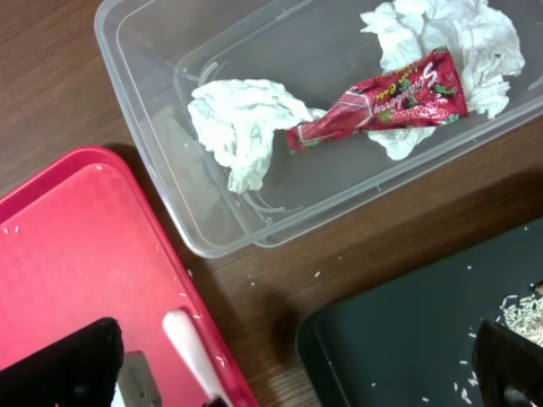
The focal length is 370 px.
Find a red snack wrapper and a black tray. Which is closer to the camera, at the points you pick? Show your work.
Red snack wrapper: at (407, 97), depth ≈ 27.1 cm
Black tray: at (385, 344), depth ≈ 29.9 cm
Comparison: 27.1 < 29.9
Closer to the camera: red snack wrapper
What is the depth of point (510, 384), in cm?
7.9
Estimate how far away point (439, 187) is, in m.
0.298
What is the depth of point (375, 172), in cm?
30.5
